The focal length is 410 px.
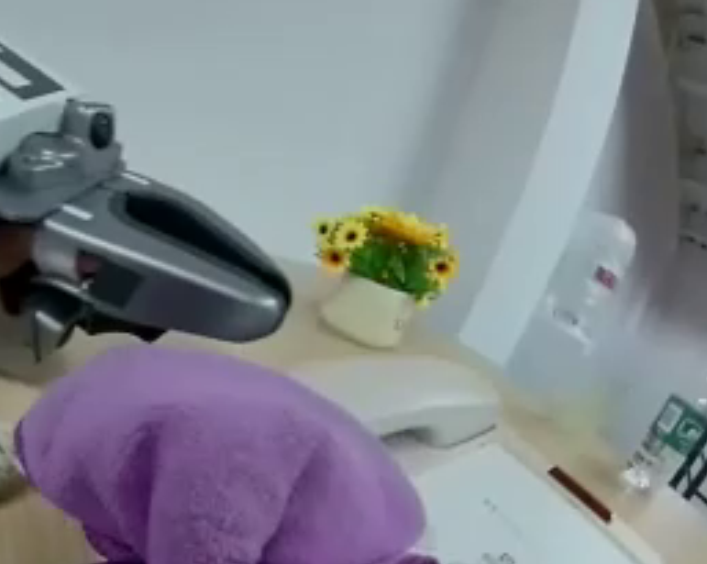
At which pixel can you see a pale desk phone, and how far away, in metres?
(540, 540), 0.158 metres

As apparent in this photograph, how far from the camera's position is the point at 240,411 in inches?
3.80

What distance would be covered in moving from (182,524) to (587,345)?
1.840 metres

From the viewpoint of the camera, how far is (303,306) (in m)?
0.609

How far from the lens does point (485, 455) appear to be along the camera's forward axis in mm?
202

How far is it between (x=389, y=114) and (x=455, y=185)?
1.038 feet

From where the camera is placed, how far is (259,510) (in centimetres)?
8.4

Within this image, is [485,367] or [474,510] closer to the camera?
[474,510]

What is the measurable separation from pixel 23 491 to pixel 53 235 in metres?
0.107

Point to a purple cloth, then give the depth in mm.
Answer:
[199, 471], 82 mm

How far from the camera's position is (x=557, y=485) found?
7.65 inches

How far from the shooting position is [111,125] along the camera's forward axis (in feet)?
0.603

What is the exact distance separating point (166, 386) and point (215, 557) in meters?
0.047

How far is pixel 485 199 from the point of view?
48.42 inches

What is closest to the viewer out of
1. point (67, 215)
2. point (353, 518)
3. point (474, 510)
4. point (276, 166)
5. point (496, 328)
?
point (353, 518)

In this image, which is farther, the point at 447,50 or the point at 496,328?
the point at 496,328

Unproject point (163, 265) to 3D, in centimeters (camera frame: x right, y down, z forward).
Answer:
(-7.2, -0.8, 15.1)

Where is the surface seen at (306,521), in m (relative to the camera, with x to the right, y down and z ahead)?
(-0.008, 0.058, 0.092)

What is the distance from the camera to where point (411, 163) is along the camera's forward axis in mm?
1219
